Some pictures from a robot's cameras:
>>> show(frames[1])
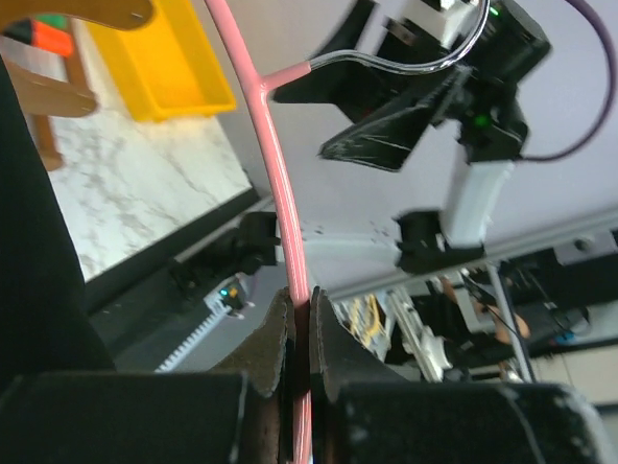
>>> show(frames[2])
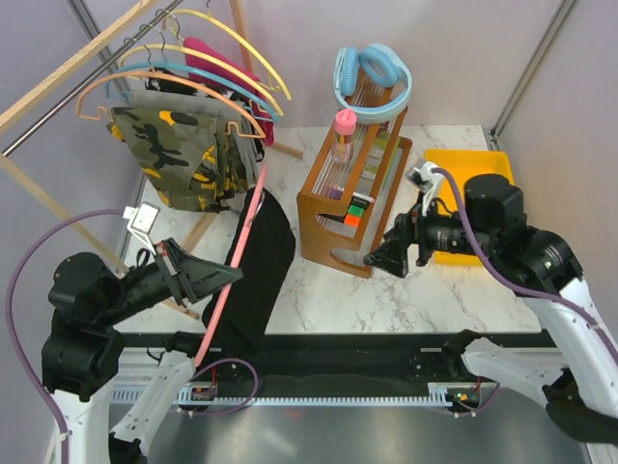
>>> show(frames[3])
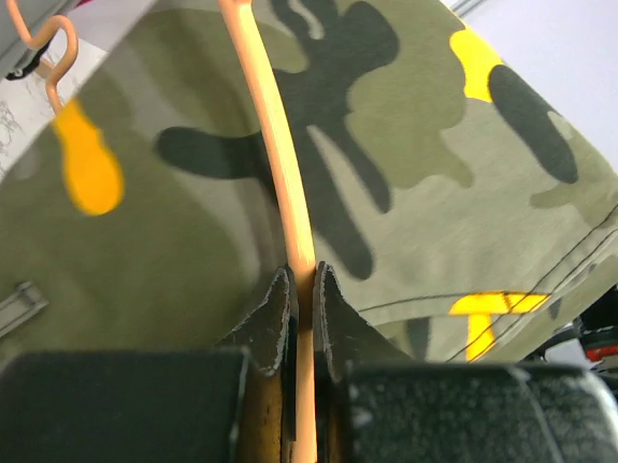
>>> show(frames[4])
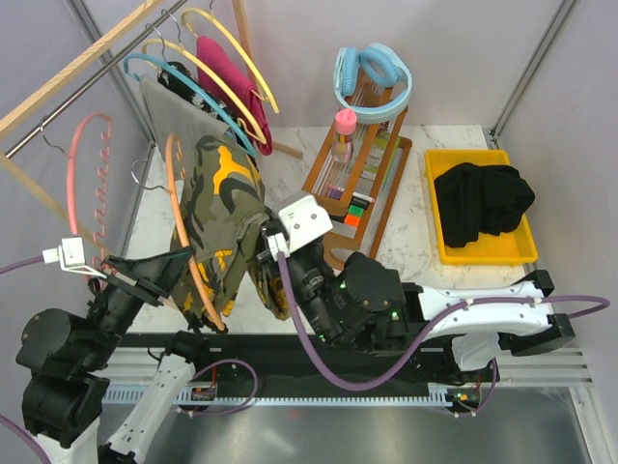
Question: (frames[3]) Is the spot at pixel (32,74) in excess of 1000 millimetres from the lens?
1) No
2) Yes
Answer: 1

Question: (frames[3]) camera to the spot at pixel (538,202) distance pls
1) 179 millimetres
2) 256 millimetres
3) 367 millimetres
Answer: 1

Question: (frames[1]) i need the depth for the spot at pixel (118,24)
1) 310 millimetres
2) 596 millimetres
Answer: 1

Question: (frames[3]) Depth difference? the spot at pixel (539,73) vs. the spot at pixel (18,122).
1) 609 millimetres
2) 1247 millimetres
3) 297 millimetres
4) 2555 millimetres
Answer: 3

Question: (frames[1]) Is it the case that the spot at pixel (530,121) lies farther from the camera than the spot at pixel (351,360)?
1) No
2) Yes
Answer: 2

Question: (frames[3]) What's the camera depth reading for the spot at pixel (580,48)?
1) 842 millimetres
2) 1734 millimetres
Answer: 1

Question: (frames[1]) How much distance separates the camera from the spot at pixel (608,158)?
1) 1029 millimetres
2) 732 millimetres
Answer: 2

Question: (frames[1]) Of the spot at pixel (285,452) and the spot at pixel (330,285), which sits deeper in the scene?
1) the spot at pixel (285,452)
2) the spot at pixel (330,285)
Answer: 2

